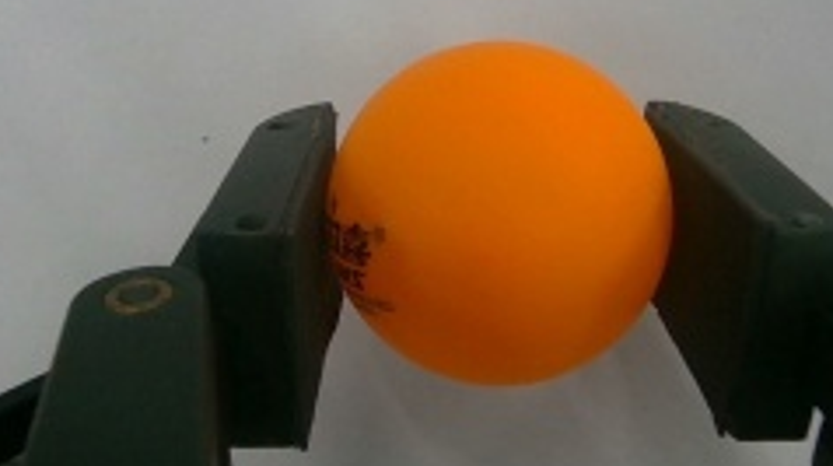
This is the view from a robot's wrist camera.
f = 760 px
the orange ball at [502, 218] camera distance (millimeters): 82
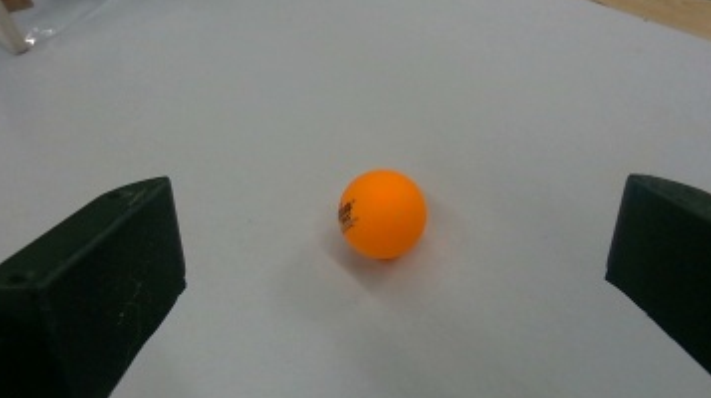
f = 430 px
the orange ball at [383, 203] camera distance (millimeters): 182
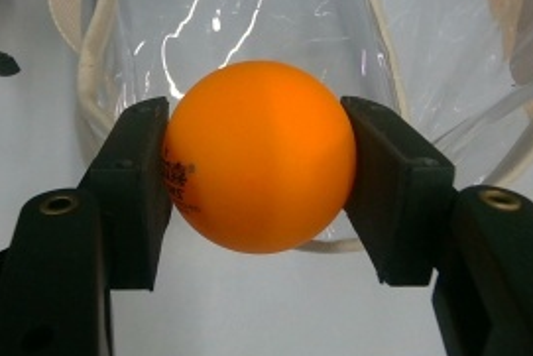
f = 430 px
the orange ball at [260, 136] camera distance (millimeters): 86
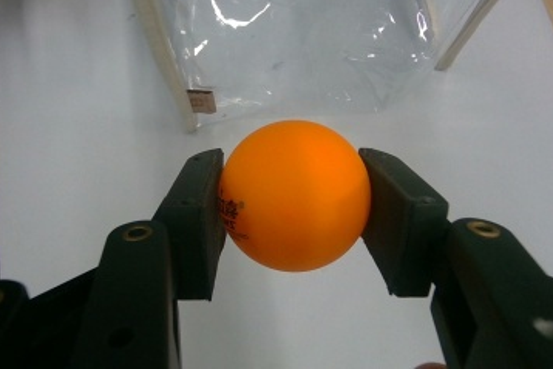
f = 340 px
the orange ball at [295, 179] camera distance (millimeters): 85
